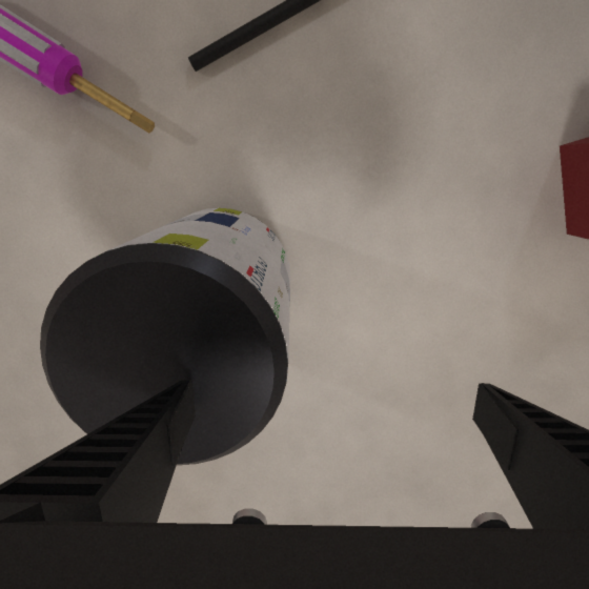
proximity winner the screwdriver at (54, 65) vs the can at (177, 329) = the can
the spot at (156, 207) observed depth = 20.6 cm
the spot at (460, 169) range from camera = 20.1 cm
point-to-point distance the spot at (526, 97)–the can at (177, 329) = 19.9 cm
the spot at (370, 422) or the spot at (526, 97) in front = the spot at (526, 97)
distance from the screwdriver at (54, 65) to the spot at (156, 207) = 7.2 cm
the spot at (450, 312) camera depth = 22.5 cm
